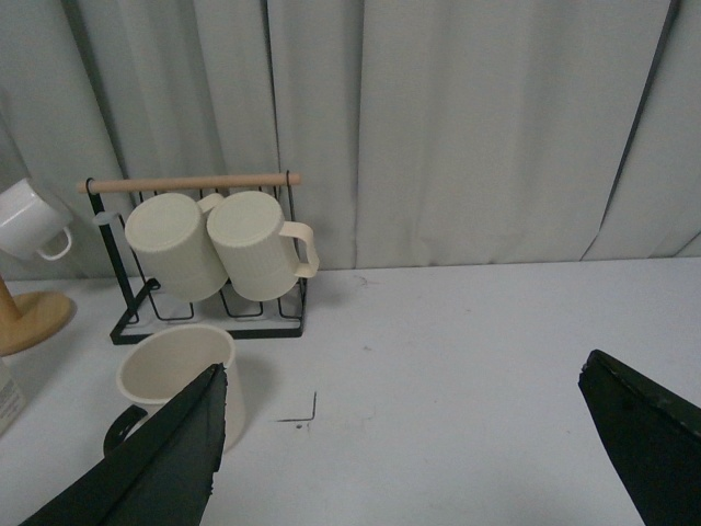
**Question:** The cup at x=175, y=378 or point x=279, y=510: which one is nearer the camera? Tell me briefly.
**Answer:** Looks like point x=279, y=510.

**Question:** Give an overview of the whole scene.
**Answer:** Several light-coloured mugs are on a white table, two of them on a black wire rack with a wooden bar and another hanging from a stand at the left. One more mug stands in front of the rack, partly hidden by a dark gripper finger. A pale grey curtain hangs behind the table, and the right half of the table is mostly empty.

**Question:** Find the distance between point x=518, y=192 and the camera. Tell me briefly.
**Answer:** Depth: 55.5 centimeters.

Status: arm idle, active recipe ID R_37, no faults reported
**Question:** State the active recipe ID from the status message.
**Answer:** R_37

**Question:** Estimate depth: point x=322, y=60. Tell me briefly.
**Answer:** It's roughly 45.0 centimeters from the lens.

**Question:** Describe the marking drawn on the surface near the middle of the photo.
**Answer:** It is a thin, dark L-shaped corner mark on the white surface.

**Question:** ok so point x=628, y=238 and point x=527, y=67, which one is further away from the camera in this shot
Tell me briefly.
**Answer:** Point x=628, y=238 is the more distant one.

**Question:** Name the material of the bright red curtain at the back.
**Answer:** The curtain is pale grey, not red; it looks like fabric.

